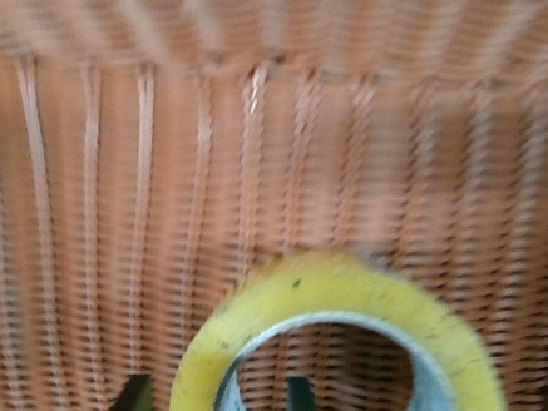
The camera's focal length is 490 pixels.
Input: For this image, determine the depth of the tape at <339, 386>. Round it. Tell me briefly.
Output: It's roughly 22 cm from the lens.
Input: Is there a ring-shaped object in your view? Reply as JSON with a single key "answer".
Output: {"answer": "yes"}
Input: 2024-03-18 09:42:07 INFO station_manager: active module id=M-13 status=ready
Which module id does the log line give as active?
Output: M-13
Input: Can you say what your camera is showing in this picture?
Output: A roll of yellow tape is at the bottom of the view in front of a brown woven surface, with two dark, blurry tips at the lower edge.
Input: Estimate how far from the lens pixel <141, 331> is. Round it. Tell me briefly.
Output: Estimated at 22 cm.
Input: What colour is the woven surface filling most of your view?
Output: The woven surface is an orange-brown colour.
